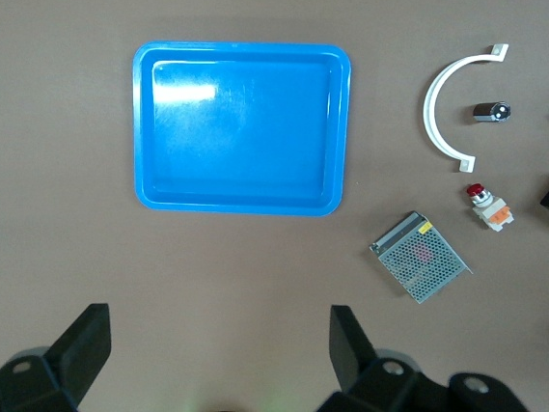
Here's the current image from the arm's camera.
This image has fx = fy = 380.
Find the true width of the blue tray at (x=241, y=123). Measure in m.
0.335 m

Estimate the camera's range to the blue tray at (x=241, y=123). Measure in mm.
611 mm

